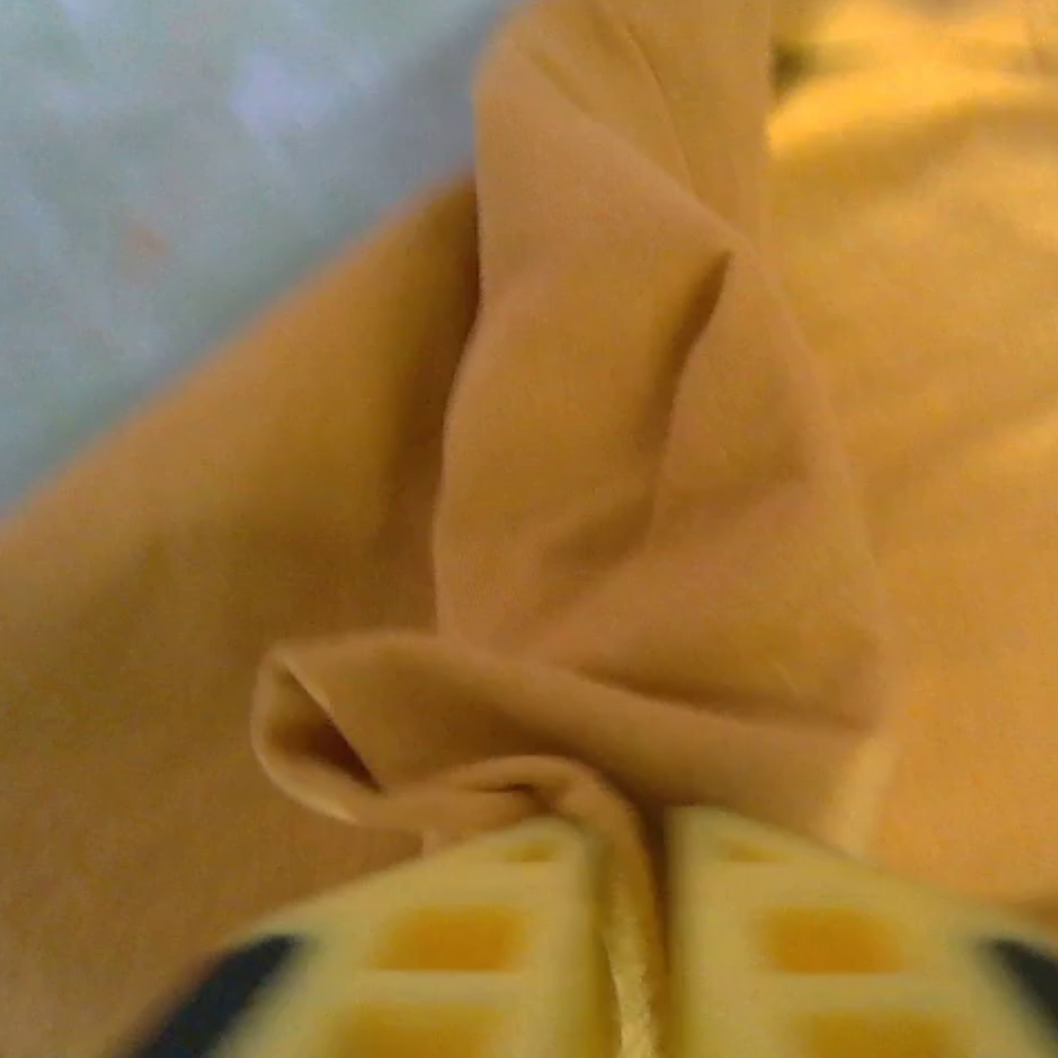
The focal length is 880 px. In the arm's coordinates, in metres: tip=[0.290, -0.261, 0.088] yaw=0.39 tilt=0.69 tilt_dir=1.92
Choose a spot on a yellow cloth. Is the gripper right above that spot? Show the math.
Yellow cloth: at (555, 477)
Spot straight below the gripper: (635, 786)
Offset right in the picture ≈ -0.012 m
Offset up in the picture ≈ 0.043 m
Picture right, in the arm's axes = (cos(yaw), sin(yaw)) = (cos(0.39), sin(0.39)) = (0.925, 0.380)
Picture up, in the arm's axes = (-sin(yaw), cos(yaw)) = (-0.380, 0.925)
Move = offset right · picture right + offset up · picture up = -0.012 · (0.925, 0.380) + 0.043 · (-0.380, 0.925) = (-0.027, 0.035) m
Goal = tip + move = (0.290, -0.261) + (-0.027, 0.035) = (0.263, -0.226) m
Distance to move = √((-0.027)² + 0.035²) = 0.044 m
Lined up (within 0.02 m)? 0.044 ≥ 0.02, so no
